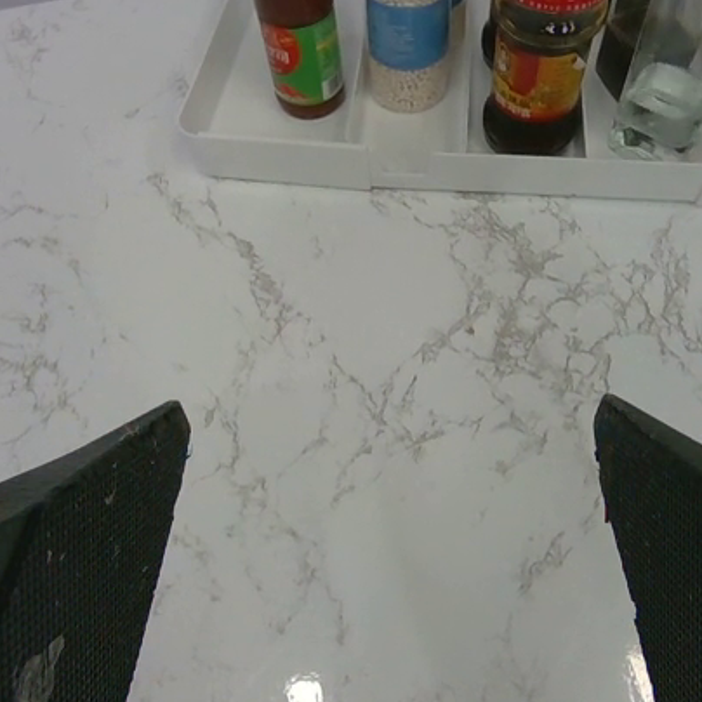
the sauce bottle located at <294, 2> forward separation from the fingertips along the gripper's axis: 13.8 in
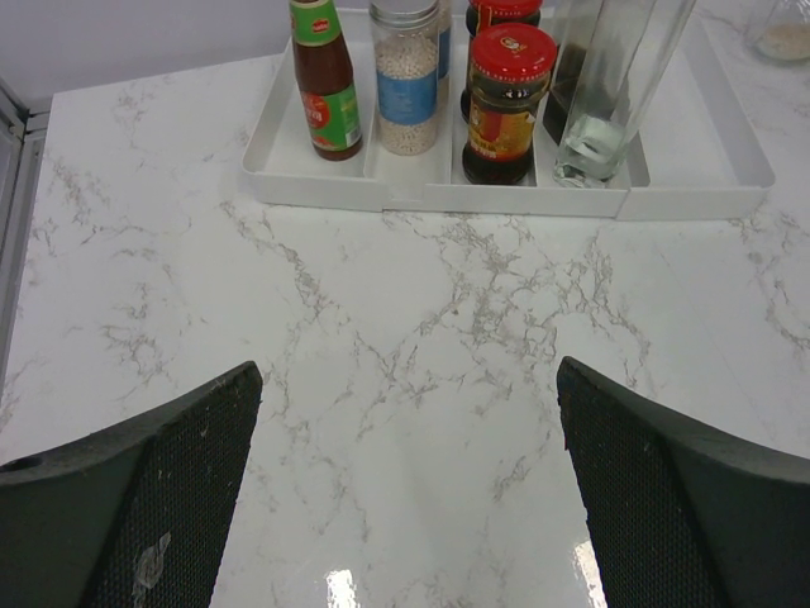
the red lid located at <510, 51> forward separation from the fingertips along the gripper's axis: 12.3 in
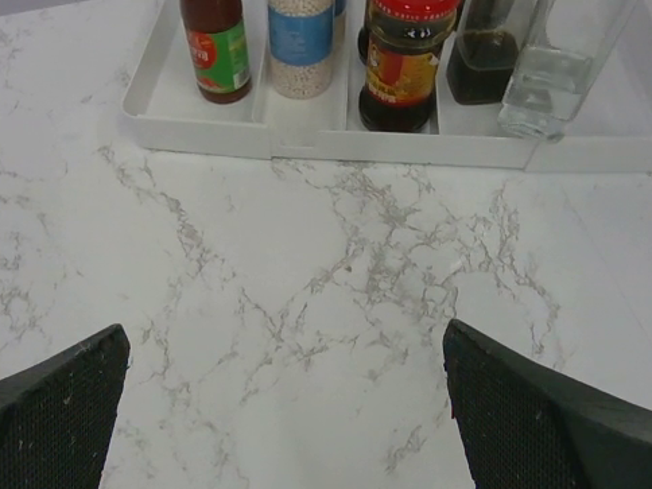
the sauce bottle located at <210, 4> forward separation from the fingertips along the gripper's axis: 13.7 in
